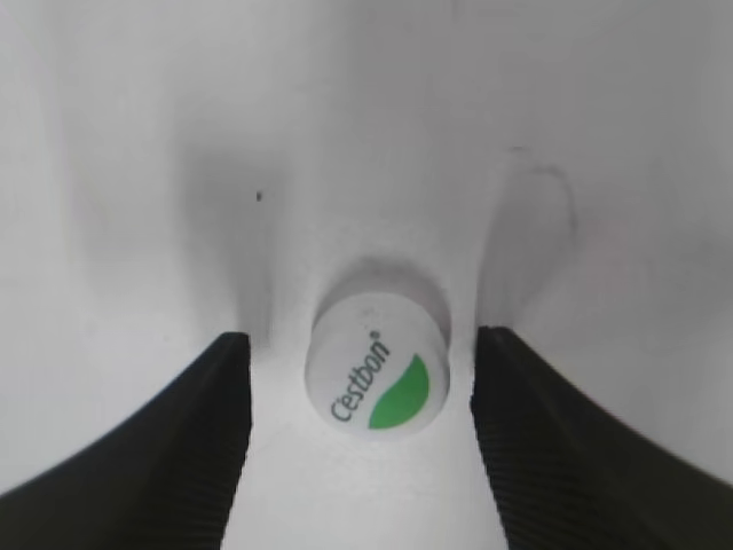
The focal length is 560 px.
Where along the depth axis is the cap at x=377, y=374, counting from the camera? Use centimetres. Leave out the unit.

11.1

